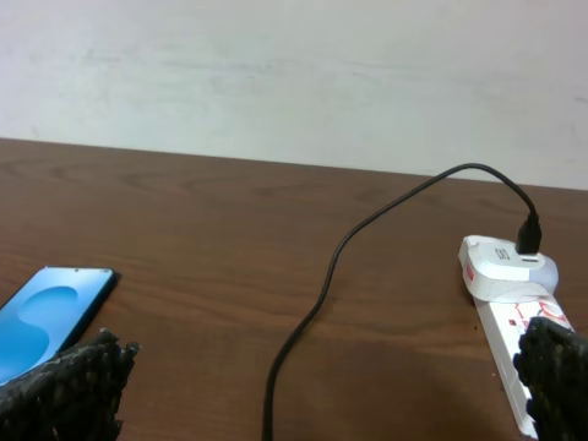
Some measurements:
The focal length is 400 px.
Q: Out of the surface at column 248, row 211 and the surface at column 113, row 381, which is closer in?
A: the surface at column 113, row 381
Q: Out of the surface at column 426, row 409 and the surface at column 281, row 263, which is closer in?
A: the surface at column 426, row 409
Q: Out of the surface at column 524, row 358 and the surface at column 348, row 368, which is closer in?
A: the surface at column 524, row 358
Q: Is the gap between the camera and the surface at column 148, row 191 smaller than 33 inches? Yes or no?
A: yes
